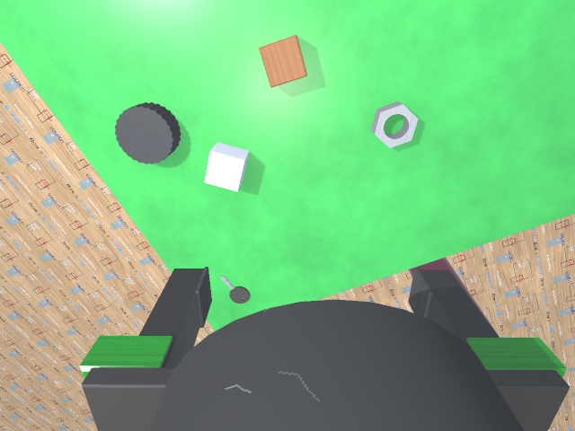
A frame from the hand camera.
Input: what is distance of the cube at pixel (226, 166) to the camera
Answer in millimetres. Leave out the unit.
Output: 353
Input: Please compute the straight-line distance between the key at pixel (236, 292) and the cube at pixel (226, 166). Answer in millimetres. Leave out the unit.
Output: 194
Input: In three-dimensional space, how far apart are the cap at pixel (147, 133) and the nut at pixel (402, 132)? Answer in millimetres. Leave out the unit.
Output: 263
Input: Compare the nut at pixel (402, 132) with the block at pixel (283, 61): which one is closer to the camera?
Output: block
Input: Calculate the distance from the block at pixel (283, 61) to point (547, 67). Answer in millimetres. Leave out the unit.
Output: 258
Input: When you look at this photo, can you tell me which of the two, the key at pixel (236, 292) or the cap at pixel (147, 133), is positioned farther away from the camera that took it?
Output: key
Input: point (49, 235) vs point (547, 67), which is further away
Output: point (49, 235)
